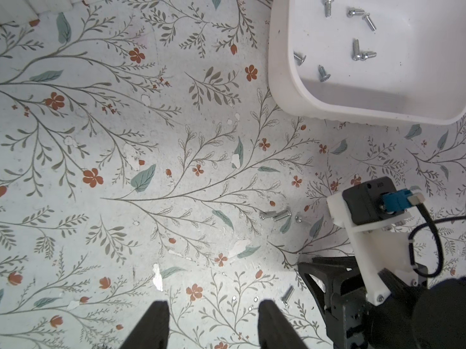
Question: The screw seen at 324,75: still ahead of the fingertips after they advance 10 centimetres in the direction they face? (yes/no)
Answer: Yes.

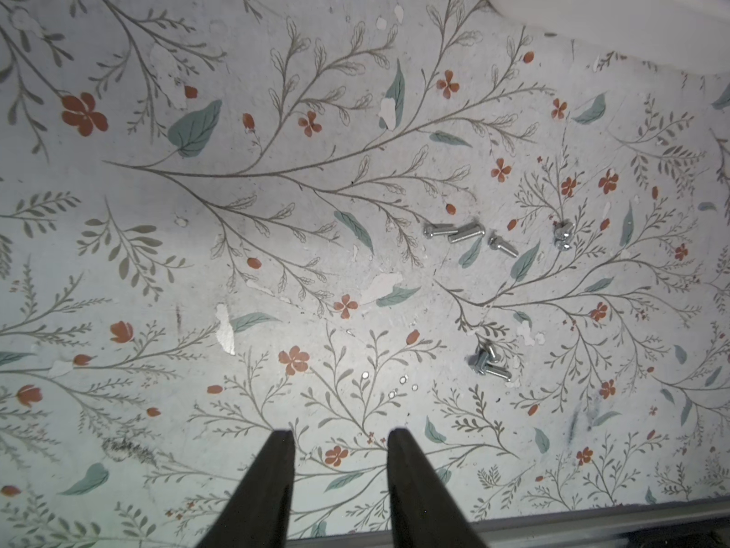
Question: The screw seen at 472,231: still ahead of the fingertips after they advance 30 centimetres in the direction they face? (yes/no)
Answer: No.

